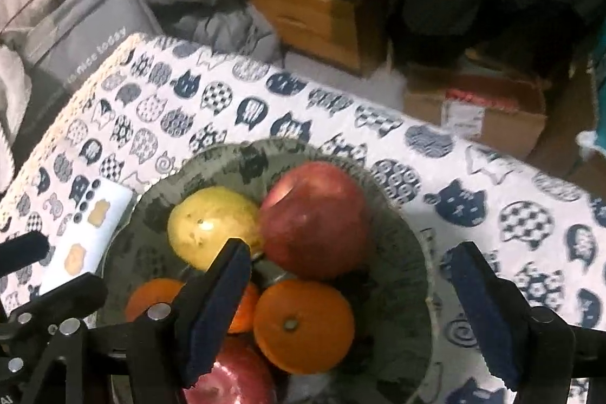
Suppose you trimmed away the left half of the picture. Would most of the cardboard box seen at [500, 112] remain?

yes

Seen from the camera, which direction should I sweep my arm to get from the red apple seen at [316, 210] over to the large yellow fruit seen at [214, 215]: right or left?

left

